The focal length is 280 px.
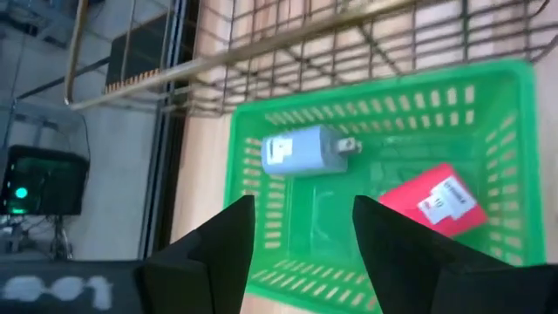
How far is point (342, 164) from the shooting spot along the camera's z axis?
0.19 metres

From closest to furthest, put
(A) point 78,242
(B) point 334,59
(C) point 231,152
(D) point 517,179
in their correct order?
(D) point 517,179 → (C) point 231,152 → (B) point 334,59 → (A) point 78,242

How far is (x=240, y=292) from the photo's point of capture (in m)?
0.08

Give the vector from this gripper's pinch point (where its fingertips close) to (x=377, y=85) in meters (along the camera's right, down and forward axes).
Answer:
(0.037, -0.056, 0.029)

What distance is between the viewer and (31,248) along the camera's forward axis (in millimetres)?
2145

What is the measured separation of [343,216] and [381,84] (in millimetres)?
92

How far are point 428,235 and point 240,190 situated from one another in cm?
13.2

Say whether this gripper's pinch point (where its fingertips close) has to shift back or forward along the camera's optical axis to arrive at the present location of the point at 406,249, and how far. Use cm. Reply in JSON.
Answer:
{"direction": "back", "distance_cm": 4.1}

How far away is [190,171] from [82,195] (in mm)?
2353

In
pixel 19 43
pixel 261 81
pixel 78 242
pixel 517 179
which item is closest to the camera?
pixel 517 179

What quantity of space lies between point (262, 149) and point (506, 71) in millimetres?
131

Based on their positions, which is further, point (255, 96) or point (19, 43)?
point (19, 43)

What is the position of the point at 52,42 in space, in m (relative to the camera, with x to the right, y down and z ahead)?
(-2.053, -1.059, 2.511)

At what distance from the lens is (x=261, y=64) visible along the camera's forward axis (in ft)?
0.84

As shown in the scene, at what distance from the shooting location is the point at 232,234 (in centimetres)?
7.4

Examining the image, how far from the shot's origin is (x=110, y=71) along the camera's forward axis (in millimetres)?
2107

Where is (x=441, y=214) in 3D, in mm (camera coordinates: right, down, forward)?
(76, 26, 133)

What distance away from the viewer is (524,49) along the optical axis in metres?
0.15

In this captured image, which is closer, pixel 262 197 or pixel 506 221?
pixel 506 221

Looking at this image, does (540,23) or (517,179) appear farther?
(540,23)

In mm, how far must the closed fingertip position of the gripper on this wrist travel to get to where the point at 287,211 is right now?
106

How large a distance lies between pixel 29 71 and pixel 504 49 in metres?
3.29

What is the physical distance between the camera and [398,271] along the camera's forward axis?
0.239ft

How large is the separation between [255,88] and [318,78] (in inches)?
2.49

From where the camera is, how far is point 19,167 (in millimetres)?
1883

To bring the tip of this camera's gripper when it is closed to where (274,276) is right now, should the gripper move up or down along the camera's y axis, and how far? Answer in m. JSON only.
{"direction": "down", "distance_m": 0.051}

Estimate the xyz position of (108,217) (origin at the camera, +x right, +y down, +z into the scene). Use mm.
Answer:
(-1152, 383, 1870)
